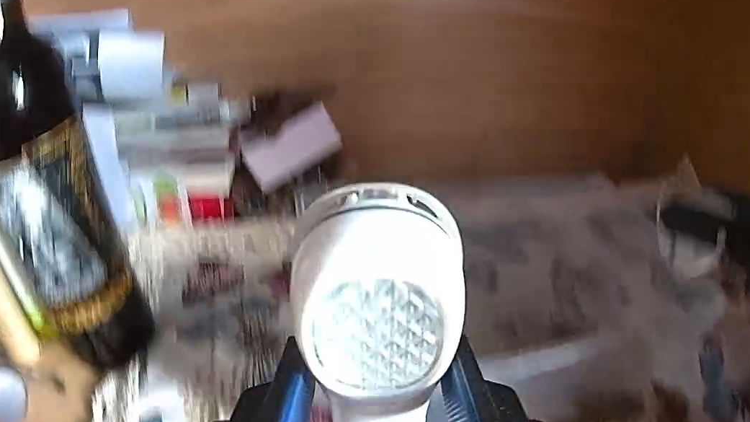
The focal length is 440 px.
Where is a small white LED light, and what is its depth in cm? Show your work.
Pixel: (377, 264)
Edges: (295, 332), (461, 332)
Span in pixels = 461 − 295 = 166 px
Actual span ≈ 3.8 cm
Depth = focal length × actual span ÷ span in pixels = 440 × 3.8 ÷ 166 = 10.1 cm
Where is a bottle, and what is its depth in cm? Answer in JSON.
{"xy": [16, 108], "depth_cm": 14.5}
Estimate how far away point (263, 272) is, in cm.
31.3
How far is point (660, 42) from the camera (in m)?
0.424
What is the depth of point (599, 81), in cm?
44.2
